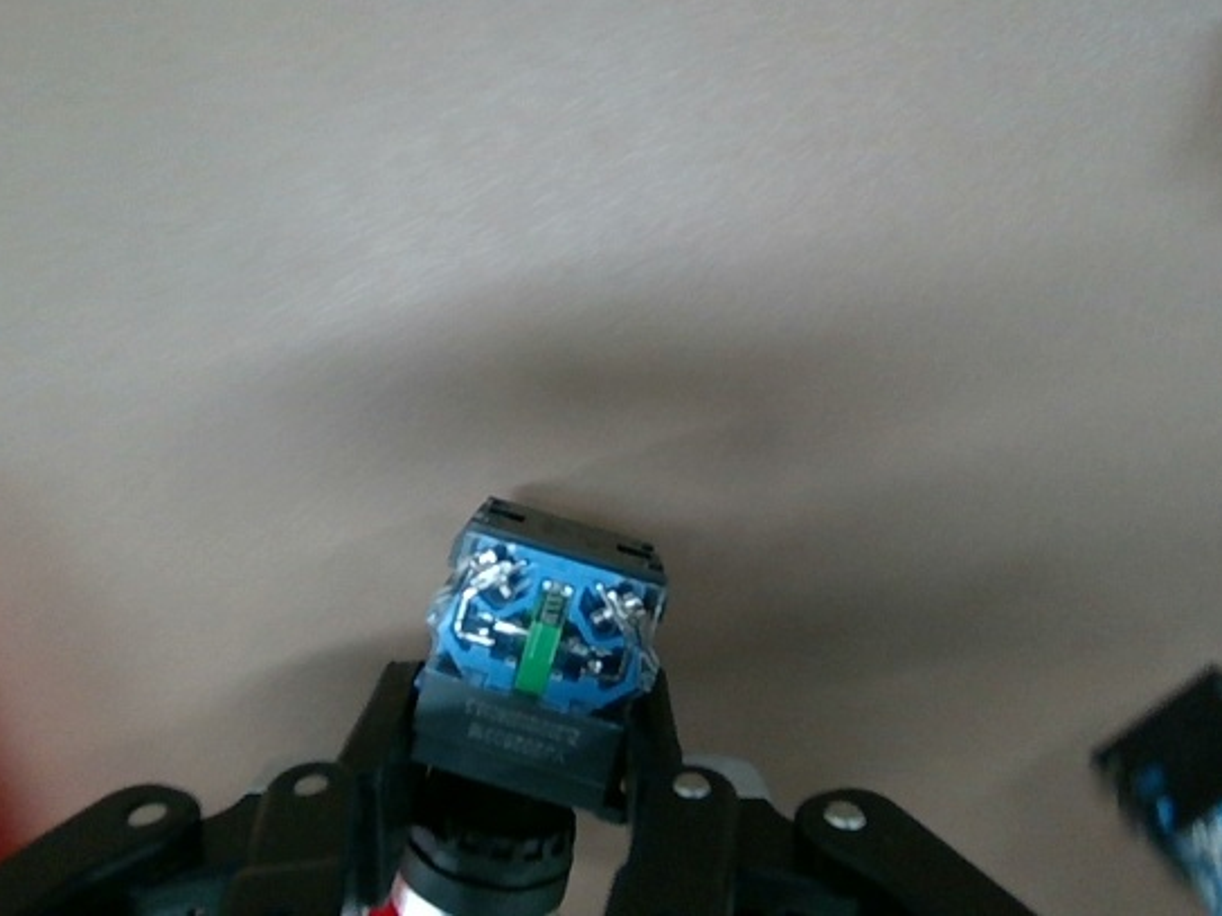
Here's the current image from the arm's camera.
[request] Looking at the held button at (545, 649), how wide is it, in inches? Just the number.
[reply] 1.5
[request] The held button at (545, 649) — depth, in inches? Just the number.
[reply] 5.5
